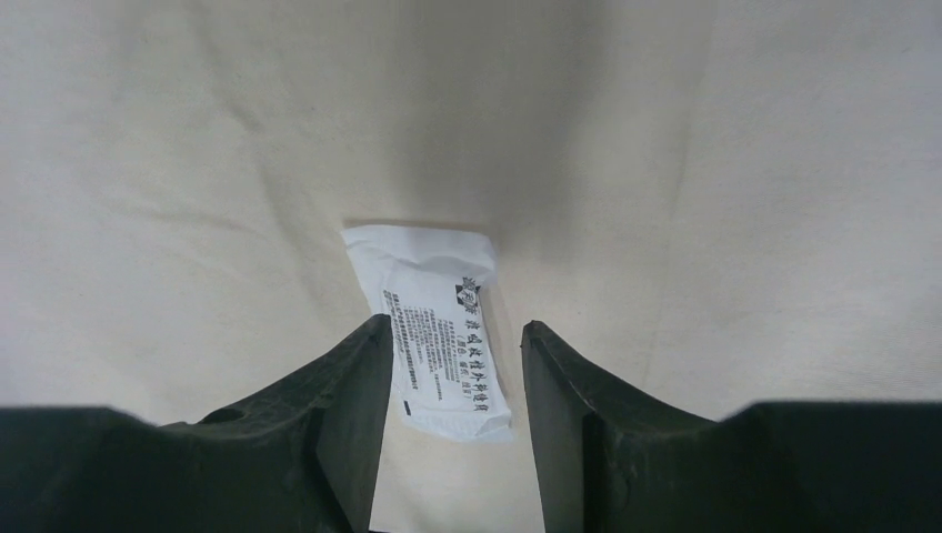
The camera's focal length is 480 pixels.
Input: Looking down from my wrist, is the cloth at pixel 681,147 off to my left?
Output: No
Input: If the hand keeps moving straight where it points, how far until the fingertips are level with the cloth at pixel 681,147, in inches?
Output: 1.3in
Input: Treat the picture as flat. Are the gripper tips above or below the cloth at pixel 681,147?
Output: Below
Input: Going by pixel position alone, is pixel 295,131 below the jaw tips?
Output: No
